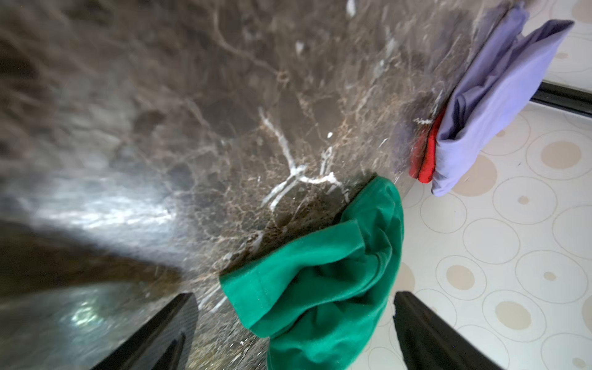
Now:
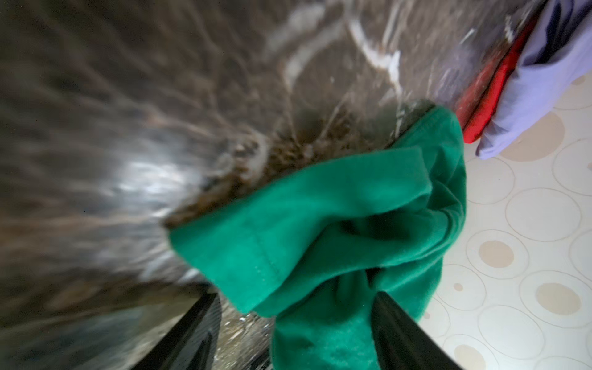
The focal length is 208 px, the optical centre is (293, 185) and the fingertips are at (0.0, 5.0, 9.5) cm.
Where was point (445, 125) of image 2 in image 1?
[381, 191]
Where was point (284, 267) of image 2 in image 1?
[273, 296]
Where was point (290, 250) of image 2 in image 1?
[277, 285]
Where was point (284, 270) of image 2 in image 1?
[273, 298]
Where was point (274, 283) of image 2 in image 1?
[267, 307]
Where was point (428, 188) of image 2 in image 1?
[361, 244]
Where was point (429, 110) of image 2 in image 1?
[370, 180]
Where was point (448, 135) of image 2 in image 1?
[383, 198]
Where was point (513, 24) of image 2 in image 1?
[425, 117]
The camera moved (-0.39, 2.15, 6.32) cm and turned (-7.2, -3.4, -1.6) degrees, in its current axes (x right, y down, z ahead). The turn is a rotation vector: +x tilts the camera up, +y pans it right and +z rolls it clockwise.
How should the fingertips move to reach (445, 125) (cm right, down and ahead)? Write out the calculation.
Match in image 1: (381, 191)
Lens distortion: small
With the camera's turn undone = (381, 191) rotated by (7.2, 3.4, 1.6) degrees = (396, 167)
Shift in x = 396 - 445 = -49 px
Pixels from centre = 396 - 293 = 103 px
Depth = (focal length * move right - pixels from centre * move ahead) / shift = (208 * (-0.39) - 103 * 6.32) / (-49) = (-81.12 - 650.96) / (-49) = -732.08 / (-49) = 14.9 cm
Right of the camera ~ 10.9 cm
Down from the camera ~ -4.0 cm
From the fingertips = (right, down, depth) - fingertips = (10.9, -4.0, 14.9) - (0.0, 5.0, 9.5) = (10.9, -9.0, 5.4) cm
Between the fingers? no
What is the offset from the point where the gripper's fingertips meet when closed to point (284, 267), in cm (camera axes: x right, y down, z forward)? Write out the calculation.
Match in image 1: (273, 296)
Lens distortion: small
With the camera's turn undone = (273, 296) rotated by (7.2, 3.4, 1.6) degrees = (284, 264)
Shift in y = 264 - 267 = -3 px, too small to triangulate
Estimated depth ~ 8.4 cm
Right of the camera ~ -0.4 cm
Down from the camera ~ 3.1 cm
From the fingertips = (right, down, depth) - fingertips = (-0.4, 3.1, 8.4) - (0.0, 5.0, 9.5) = (-0.4, -1.9, -1.1) cm
Between the fingers? no
